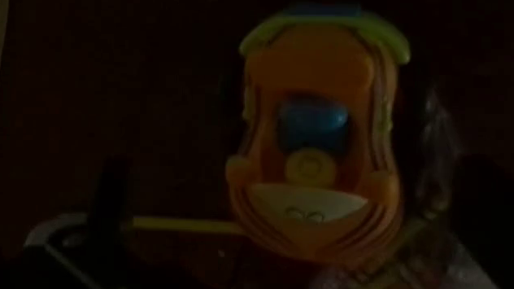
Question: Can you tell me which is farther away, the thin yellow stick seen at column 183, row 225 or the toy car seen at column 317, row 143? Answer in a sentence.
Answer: The thin yellow stick is the farther one.

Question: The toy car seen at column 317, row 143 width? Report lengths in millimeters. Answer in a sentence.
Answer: It measures about 59 millimeters.

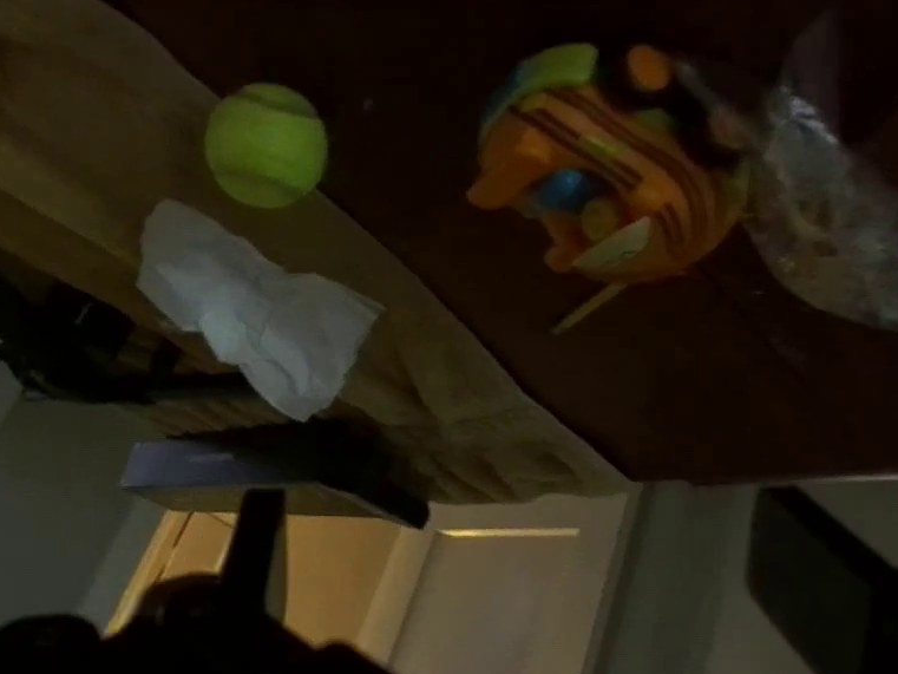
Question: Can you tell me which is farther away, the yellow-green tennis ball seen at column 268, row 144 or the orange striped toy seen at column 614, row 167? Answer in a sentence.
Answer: The yellow-green tennis ball is the farther one.

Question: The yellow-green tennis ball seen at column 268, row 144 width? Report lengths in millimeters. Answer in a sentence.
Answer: It measures about 63 millimeters.

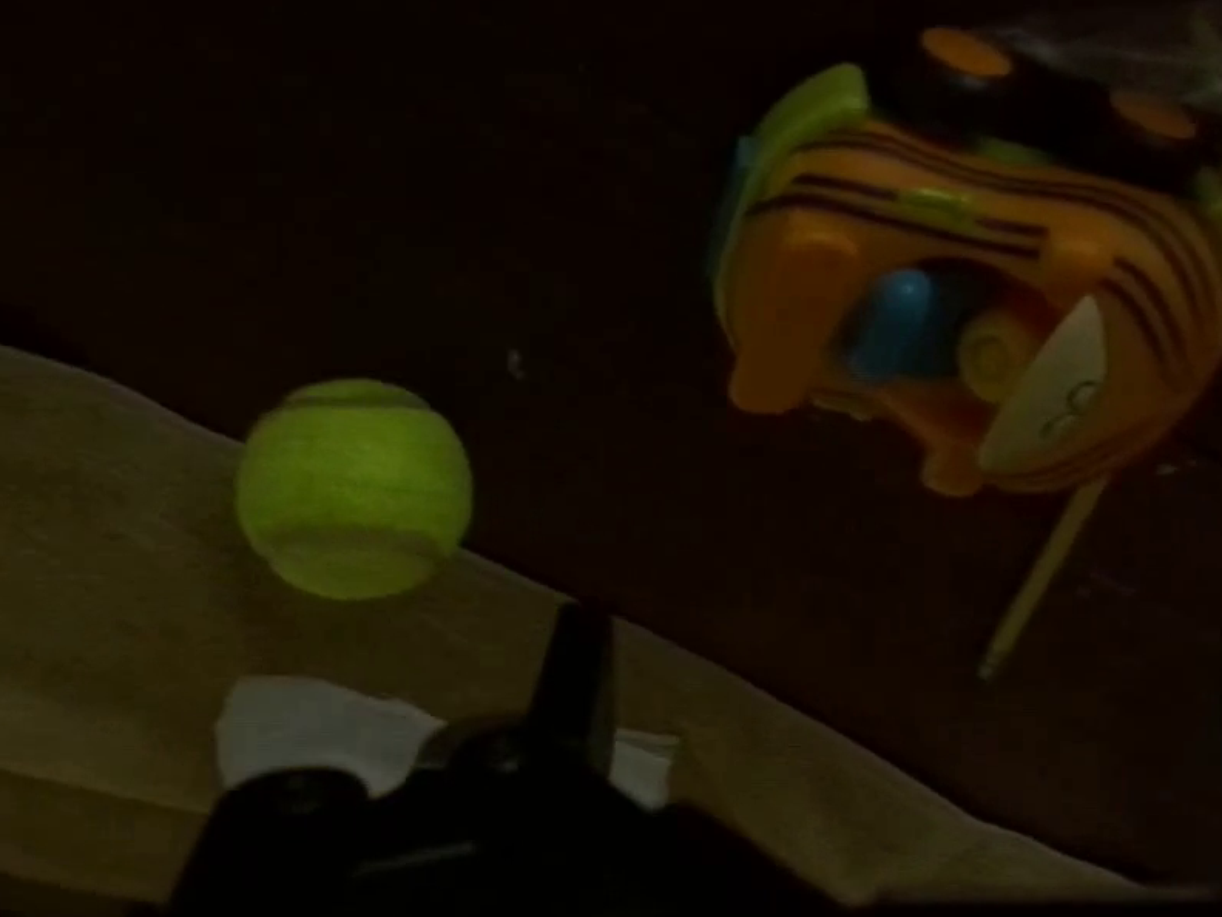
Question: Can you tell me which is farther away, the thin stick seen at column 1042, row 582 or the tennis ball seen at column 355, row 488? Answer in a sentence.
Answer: The thin stick is the farther one.

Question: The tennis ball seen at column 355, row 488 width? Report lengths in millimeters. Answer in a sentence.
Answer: It measures about 60 millimeters.

